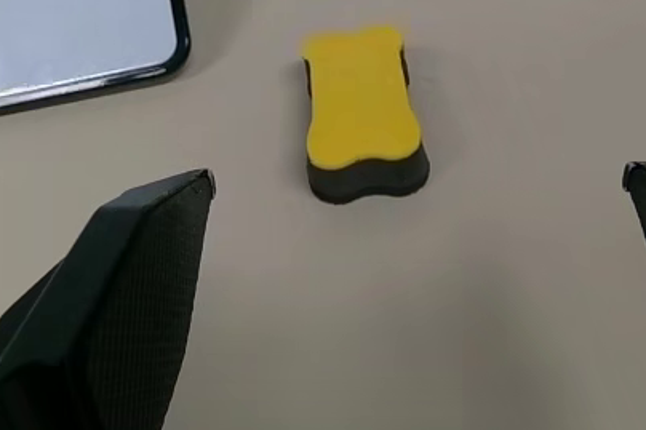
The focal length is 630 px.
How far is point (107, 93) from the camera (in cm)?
23.1
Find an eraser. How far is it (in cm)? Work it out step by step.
Location: (360, 112)
Endpoints: (309, 121), (412, 108)
Size in the image = √((412 − 309)² + (121 − 108)²) = 104 px
True size ≈ 3.1 cm
Depth = focal length × true size ÷ size in the image = 630 × 3.1 ÷ 104 = 18.8 cm
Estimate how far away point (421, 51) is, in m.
0.23
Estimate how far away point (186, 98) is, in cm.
22.7
